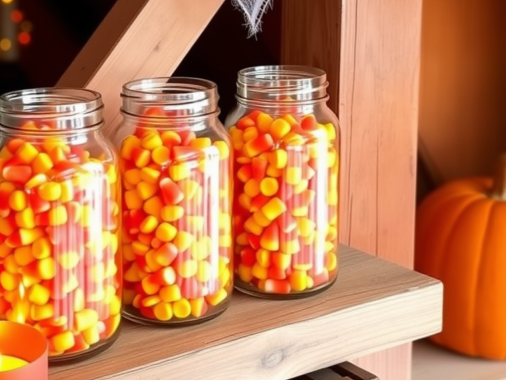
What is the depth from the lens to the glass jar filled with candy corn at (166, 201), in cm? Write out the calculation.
Edges: (169, 78), (181, 324)
Physical size parallel to the image plane: about 22.2 cm
Size in the image = sqrt((181 - 169)^2 + (324 - 78)^2) = 246 px
Focal length: about 920 px
Distance = focal length * physical size / size in the image = 920 * 22.2 / 246 = 83.0 cm
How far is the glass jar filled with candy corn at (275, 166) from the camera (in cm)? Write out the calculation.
Edges: (282, 66), (282, 296)
Physical size parallel to the image plane: about 22.4 cm
Size in the image = 296 - 66 = 230 px
Distance = focal length * physical size / size in the image = 920 * 22.4 / 230 = 89.6 cm
